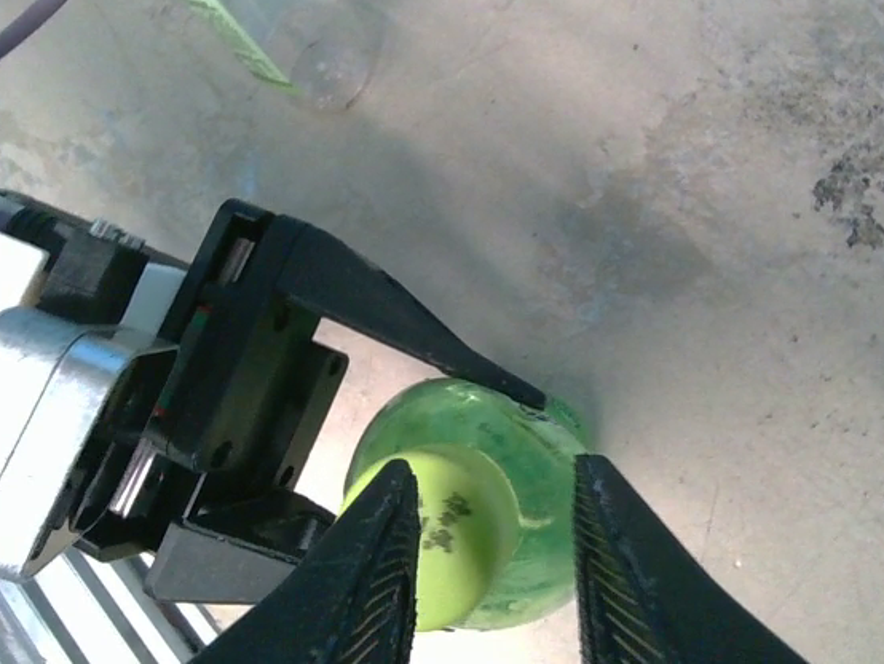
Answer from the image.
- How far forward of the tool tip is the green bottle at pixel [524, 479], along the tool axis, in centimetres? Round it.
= 4
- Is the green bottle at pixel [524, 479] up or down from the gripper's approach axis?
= down
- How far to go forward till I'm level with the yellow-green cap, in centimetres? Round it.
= 1
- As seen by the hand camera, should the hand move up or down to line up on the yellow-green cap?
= down
